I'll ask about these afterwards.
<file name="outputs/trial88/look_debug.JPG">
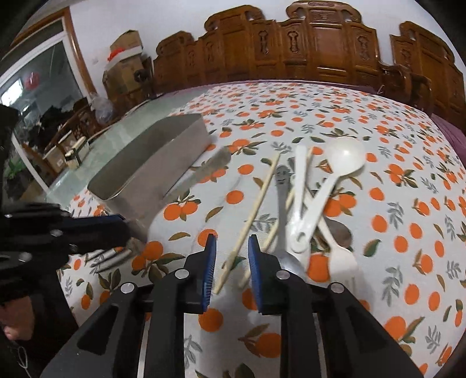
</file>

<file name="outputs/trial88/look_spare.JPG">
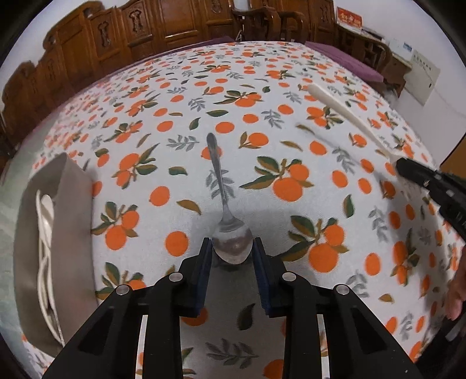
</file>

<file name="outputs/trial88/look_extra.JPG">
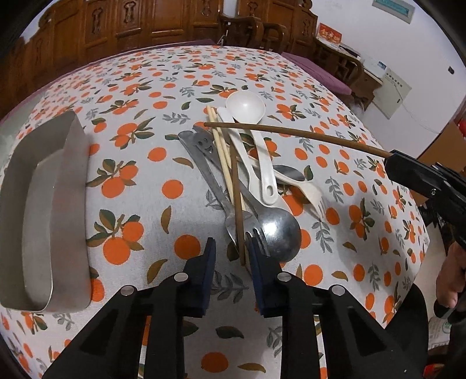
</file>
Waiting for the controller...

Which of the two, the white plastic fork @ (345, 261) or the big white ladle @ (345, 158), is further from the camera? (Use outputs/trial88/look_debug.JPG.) big white ladle
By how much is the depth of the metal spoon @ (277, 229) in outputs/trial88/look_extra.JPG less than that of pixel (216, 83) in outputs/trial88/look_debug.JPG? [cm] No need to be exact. 114
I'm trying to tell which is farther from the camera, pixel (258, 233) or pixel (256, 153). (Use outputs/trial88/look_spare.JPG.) pixel (256, 153)
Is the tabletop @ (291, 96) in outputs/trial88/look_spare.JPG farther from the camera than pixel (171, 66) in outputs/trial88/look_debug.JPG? No
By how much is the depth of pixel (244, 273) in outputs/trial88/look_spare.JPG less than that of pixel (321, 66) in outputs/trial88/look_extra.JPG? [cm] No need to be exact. 87
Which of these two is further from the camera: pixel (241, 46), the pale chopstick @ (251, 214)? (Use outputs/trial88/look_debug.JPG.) pixel (241, 46)
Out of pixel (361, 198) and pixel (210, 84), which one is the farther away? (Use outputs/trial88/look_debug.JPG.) pixel (210, 84)
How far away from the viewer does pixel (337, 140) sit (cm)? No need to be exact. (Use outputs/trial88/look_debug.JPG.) 20
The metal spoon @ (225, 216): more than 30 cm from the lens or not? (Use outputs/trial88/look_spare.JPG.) No
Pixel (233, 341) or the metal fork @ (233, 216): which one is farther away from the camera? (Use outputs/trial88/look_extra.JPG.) metal fork @ (233, 216)
